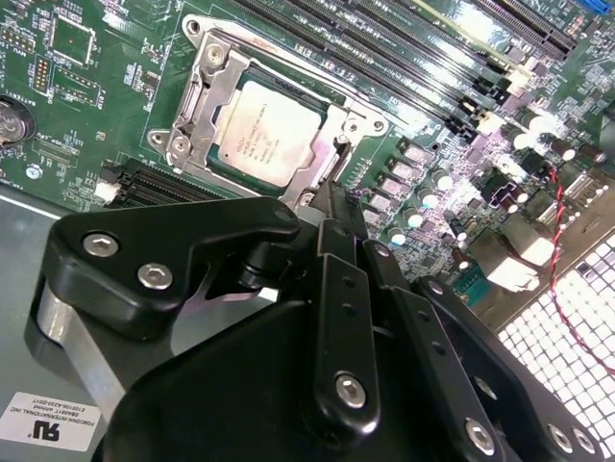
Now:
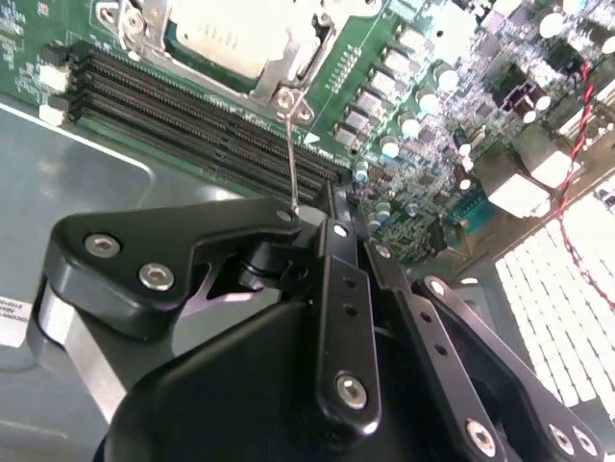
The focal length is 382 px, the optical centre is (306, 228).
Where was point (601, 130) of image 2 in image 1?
[571, 218]
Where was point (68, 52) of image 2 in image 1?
[123, 171]
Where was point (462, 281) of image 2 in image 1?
hidden
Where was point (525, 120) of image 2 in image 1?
[509, 211]
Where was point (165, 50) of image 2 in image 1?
[206, 166]
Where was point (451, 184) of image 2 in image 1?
[450, 264]
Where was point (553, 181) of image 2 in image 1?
[538, 260]
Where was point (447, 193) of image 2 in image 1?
[447, 272]
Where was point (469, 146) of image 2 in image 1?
[465, 234]
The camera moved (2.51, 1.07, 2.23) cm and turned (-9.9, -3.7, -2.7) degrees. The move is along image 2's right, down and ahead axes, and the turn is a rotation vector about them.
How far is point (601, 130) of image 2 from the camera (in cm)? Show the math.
Same point in image 1: (571, 218)
Lens distortion: small
Without the rotation = (571, 218) rotated by (9.9, 3.7, 2.7) degrees = (616, 163)
Disparity in y = 163 - 130 = 33 px
Pixels from centre = 163 - 228 = -65 px
Depth = (focal length * move down - pixels from centre * move ahead) / disparity = (382 * 1.07 - (-65) * 2.23) / 33 = (408.74 - (-144.95)) / 33 = 553.69 / 33 = 16.8 cm
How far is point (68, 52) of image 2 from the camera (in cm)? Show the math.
Same point in image 1: (123, 171)
Lens distortion: small
Without the rotation = (123, 171) rotated by (9.9, 3.7, 2.7) degrees = (150, 95)
Disparity in x = 150 - 68 = 82 px
Pixels from centre = 150 - 306 = -156 px
Depth = (focal length * move right - pixels from centre * move ahead) / disparity = (382 * 2.51 - (-156) * 2.23) / 82 = (958.82 - (-347.88)) / 82 = 1306.7 / 82 = 15.9 cm
